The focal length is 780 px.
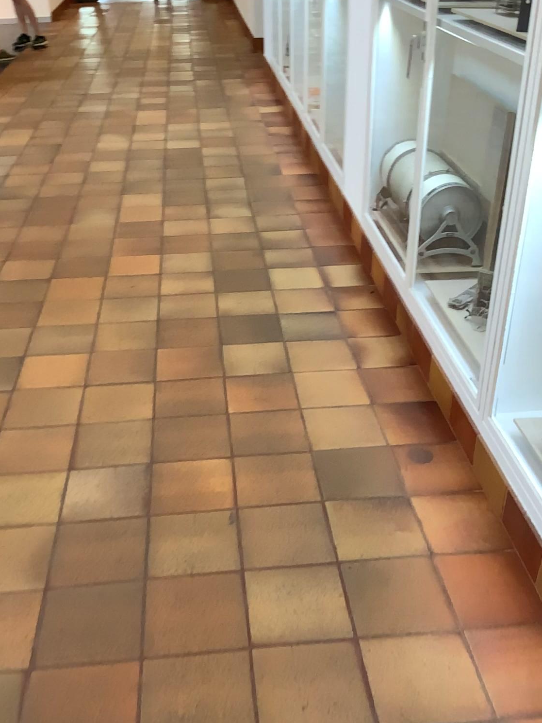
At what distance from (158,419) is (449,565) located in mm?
1097

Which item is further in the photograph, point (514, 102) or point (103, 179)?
point (103, 179)

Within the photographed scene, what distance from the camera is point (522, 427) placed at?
2.23 metres

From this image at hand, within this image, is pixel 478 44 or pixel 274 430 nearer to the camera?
pixel 478 44

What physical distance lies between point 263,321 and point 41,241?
4.91ft

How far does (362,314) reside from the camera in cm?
332

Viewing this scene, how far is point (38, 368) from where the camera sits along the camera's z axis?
2935 mm

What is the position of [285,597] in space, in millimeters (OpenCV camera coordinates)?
(37, 595, 1937)

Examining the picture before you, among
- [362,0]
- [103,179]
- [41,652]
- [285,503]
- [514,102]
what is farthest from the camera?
[103,179]

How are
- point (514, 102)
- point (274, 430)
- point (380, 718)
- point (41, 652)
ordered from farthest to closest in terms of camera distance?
1. point (274, 430)
2. point (514, 102)
3. point (41, 652)
4. point (380, 718)

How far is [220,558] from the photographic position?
2067 mm

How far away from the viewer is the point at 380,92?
360 cm

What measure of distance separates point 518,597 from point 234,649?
0.72 m

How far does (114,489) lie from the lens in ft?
7.61

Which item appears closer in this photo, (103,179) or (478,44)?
(478,44)

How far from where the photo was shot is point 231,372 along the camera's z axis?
2.89 m

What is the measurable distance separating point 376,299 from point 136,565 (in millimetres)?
1817

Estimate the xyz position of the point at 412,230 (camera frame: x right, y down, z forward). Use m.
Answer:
(0.58, -0.54, 3.22)

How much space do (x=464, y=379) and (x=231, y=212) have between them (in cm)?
232

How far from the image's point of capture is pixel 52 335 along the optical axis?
316 cm

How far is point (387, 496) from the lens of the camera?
2.27m

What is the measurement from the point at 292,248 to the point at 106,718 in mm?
2700

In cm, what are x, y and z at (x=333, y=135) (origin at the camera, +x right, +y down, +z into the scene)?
(38, -137, 478)
